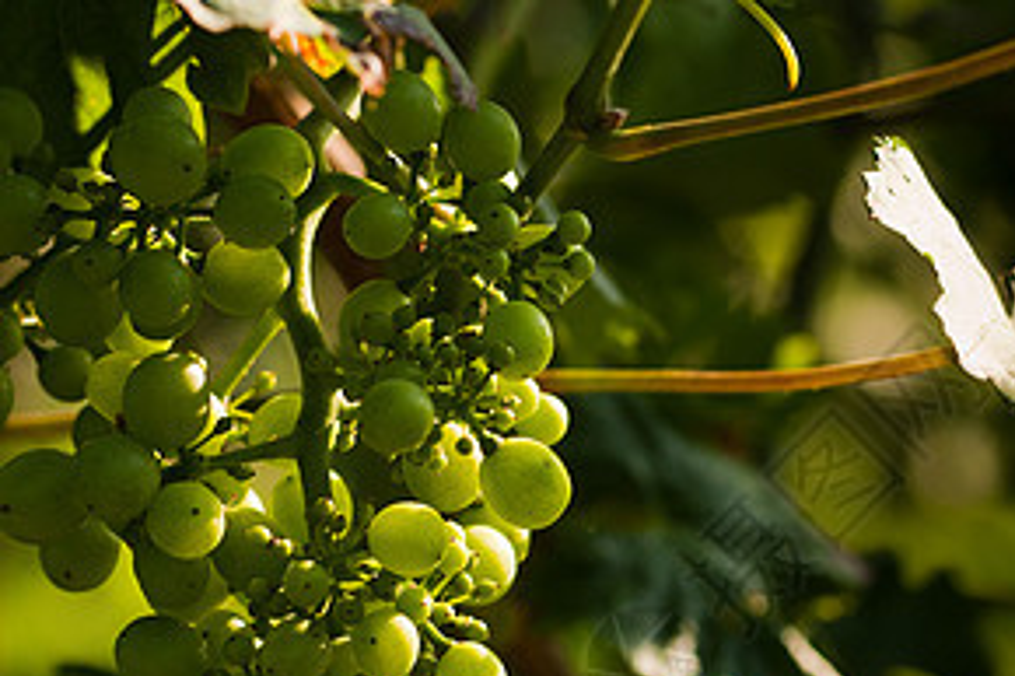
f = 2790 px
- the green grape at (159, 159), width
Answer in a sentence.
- It measures about 0.5in.
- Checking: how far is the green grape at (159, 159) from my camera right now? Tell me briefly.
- Looks like 13.5in.
